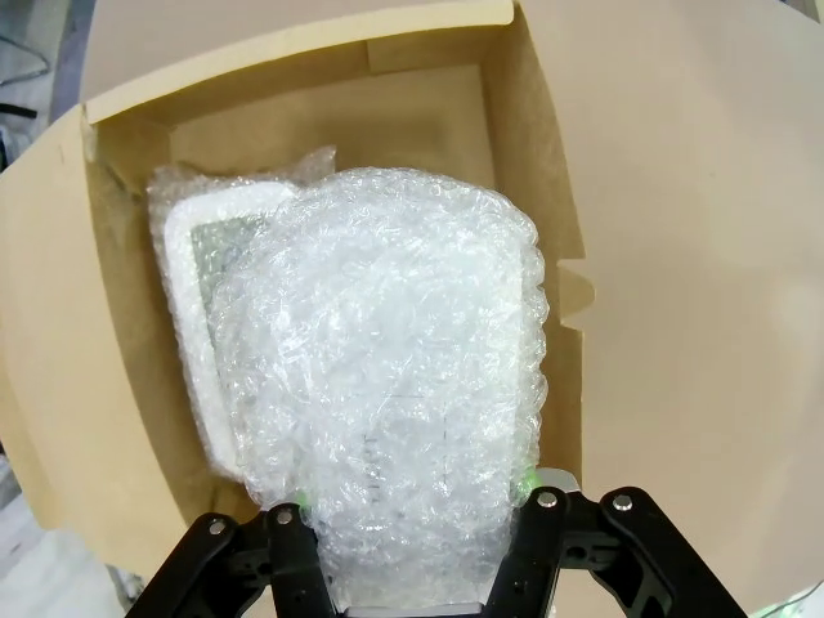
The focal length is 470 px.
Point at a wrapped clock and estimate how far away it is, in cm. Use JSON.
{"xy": [401, 388], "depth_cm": 11.0}
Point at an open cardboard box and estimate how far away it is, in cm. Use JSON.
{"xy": [425, 77], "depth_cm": 23.2}
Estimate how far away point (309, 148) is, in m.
0.237
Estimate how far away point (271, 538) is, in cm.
9.3
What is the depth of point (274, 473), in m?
0.112
